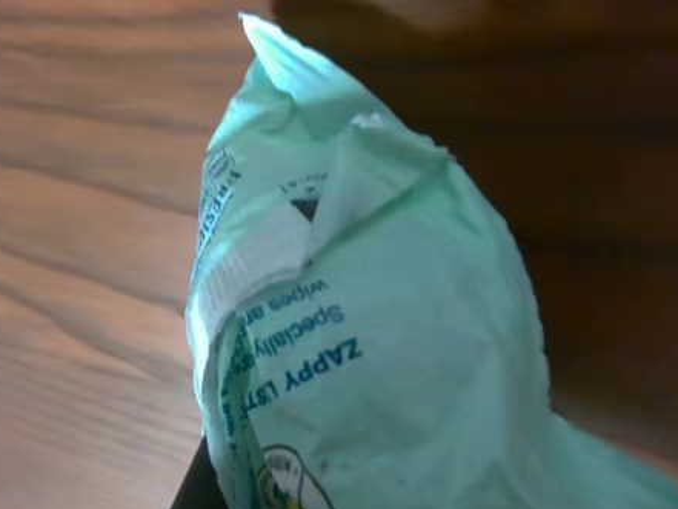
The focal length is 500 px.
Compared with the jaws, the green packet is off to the right.
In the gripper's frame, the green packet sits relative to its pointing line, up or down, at 3 centimeters up.
